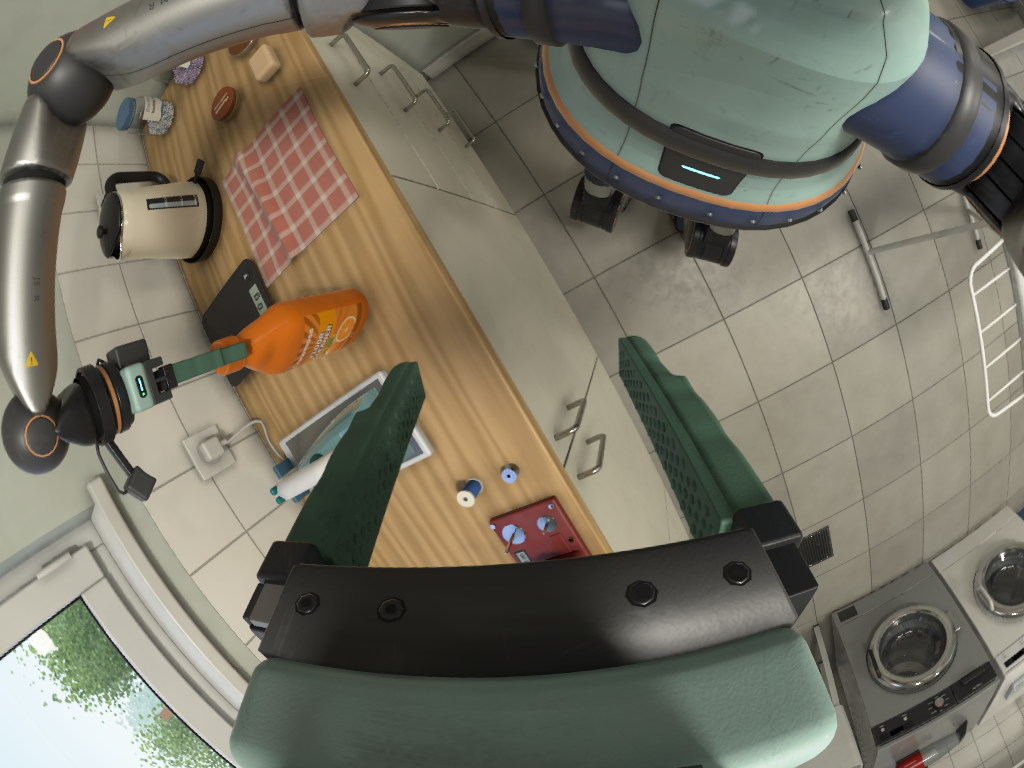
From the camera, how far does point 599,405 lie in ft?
3.421

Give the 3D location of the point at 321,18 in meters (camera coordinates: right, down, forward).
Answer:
(-0.125, -0.240, 0.178)

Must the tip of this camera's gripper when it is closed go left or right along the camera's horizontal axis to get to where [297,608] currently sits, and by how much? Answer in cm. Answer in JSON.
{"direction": "left", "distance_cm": 3.8}

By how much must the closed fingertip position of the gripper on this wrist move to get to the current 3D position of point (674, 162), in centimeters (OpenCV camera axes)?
(13.7, -18.4, 13.6)

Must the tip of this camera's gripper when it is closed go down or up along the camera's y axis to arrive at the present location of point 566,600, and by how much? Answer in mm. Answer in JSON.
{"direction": "down", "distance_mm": 38}

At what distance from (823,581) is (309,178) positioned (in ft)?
7.696

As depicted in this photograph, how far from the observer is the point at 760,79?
14.3cm

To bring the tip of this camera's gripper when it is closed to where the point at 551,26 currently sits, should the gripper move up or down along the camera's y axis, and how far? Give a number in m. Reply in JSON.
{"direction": "up", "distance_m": 0.201}

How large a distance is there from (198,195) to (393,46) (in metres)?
0.868

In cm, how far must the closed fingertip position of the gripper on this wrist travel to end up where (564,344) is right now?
85.5

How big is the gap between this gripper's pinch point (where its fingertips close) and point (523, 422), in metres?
0.411

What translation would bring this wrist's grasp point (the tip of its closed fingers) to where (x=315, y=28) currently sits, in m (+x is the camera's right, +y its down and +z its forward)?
(-0.136, -0.235, 0.019)

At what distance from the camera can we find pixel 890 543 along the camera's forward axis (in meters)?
1.273

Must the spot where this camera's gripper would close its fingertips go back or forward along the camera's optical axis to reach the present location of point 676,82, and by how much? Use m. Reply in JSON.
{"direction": "forward", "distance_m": 0.020}

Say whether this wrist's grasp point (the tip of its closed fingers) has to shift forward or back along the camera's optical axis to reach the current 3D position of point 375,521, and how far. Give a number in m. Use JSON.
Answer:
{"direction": "back", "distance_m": 0.064}

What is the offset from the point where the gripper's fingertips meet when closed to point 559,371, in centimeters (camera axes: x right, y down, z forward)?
(9.6, -1.9, 69.3)

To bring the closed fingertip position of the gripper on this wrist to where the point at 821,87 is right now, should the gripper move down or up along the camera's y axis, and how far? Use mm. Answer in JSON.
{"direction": "up", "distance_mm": 138}

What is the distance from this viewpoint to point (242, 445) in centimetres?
69.7

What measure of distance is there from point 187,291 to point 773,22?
1.004 metres

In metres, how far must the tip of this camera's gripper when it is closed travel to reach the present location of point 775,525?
0.117
